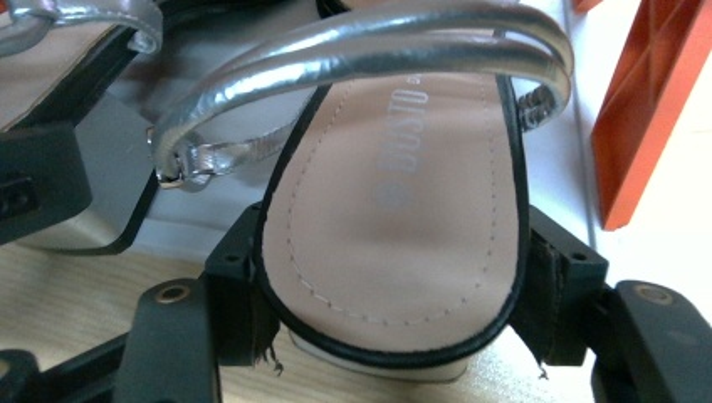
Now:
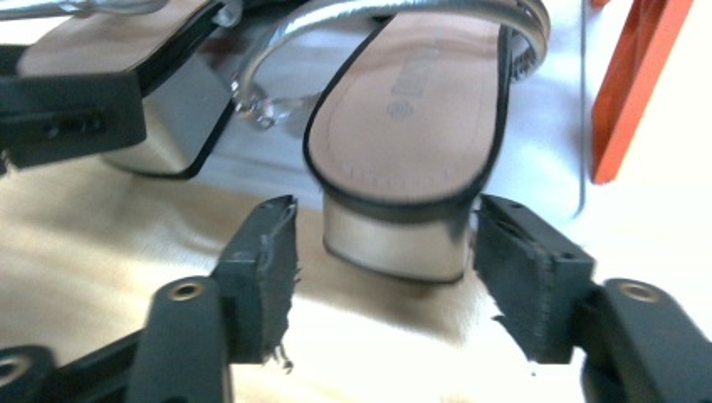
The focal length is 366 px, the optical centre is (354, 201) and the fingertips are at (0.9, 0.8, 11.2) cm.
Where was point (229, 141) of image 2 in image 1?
[163, 203]
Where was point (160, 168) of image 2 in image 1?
[81, 244]
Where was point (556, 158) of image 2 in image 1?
[556, 197]
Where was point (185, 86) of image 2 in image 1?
[99, 136]
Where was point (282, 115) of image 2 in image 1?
[225, 164]
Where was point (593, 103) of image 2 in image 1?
[593, 128]
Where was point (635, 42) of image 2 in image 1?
[647, 63]
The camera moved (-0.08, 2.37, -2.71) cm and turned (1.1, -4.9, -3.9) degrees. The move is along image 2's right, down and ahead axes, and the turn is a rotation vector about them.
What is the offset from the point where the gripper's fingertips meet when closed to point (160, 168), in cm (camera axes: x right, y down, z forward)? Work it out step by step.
In image 1: (81, 244)
Lens distortion: small
Corrected for the turn = (81, 244) rotated by (-1.1, 4.9, 3.9) degrees = (124, 232)
Parallax in y = 232 - 168 = 64 px
Pixels from centre = 232 - 201 = 31 px
Depth = (focal length * move down - pixels from centre * move ahead) / parallax = (366 * 2.37 - 31 * (-2.71)) / 64 = (867.42 - (-84.01)) / 64 = 951.43 / 64 = 14.9 cm
Right of the camera = (x - centre x) * depth / focal length = (160 - 354) * 14.9 / 366 = -7.9 cm
Down from the camera = (y - centre y) * depth / focal length = (168 - 201) * 14.9 / 366 = -1.3 cm
From the fingertips = (right, down, depth) - fingertips = (-7.9, -1.3, 14.9) - (0.9, 0.8, 11.2) = (-8.8, -2.1, 3.7) cm
Is that point where the fingertips would close? no
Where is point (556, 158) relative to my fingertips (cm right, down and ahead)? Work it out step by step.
In image 1: (556, 197)
Lens distortion: small
Corrected for the turn = (556, 197) rotated by (-1.1, 4.9, 3.9) degrees = (599, 220)
Parallax in y = 220 - 158 = 62 px
Pixels from centre = 220 - 201 = 19 px
Depth = (focal length * move down - pixels from centre * move ahead) / parallax = (366 * 2.37 - 19 * (-2.71)) / 62 = (867.42 - (-51.49)) / 62 = 918.91 / 62 = 14.8 cm
Right of the camera = (x - centre x) * depth / focal length = (556 - 354) * 14.8 / 366 = 8.2 cm
Down from the camera = (y - centre y) * depth / focal length = (158 - 201) * 14.8 / 366 = -1.7 cm
From the fingertips = (right, down, depth) - fingertips = (8.2, -1.7, 14.8) - (0.9, 0.8, 11.2) = (7.3, -2.5, 3.6) cm
Is that point where the fingertips would close? no
